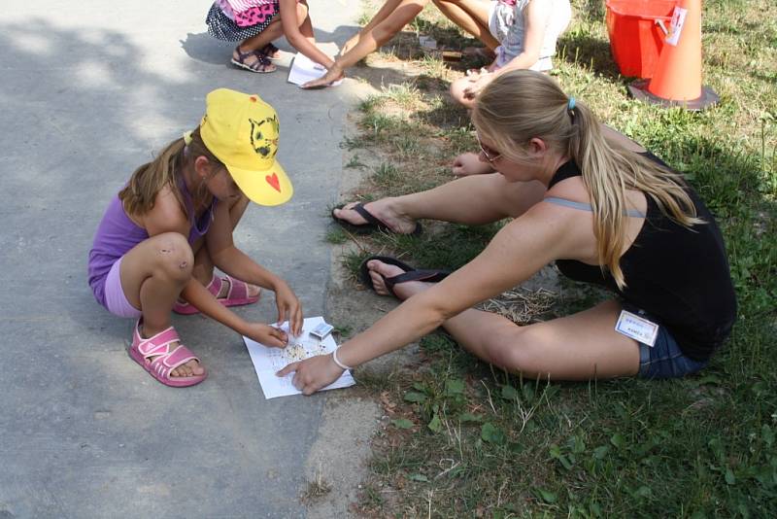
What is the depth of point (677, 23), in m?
4.65
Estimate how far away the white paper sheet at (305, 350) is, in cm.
275.5
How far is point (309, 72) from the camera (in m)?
4.85
